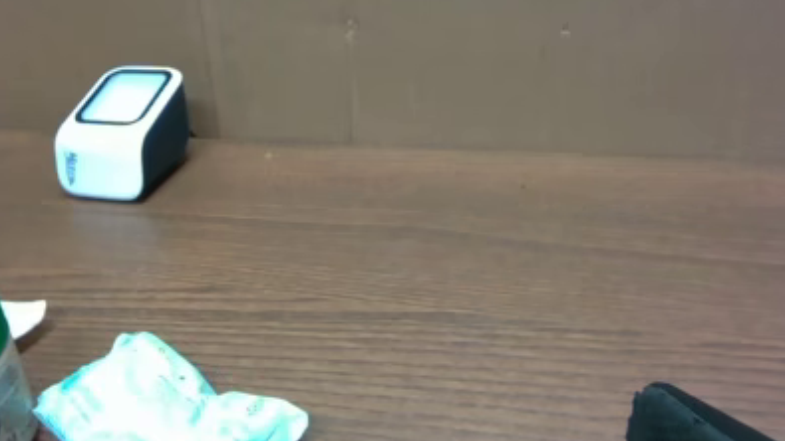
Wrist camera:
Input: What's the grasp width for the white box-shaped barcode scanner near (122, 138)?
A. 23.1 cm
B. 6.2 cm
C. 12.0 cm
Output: C. 12.0 cm
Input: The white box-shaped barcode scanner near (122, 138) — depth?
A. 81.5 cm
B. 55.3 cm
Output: B. 55.3 cm
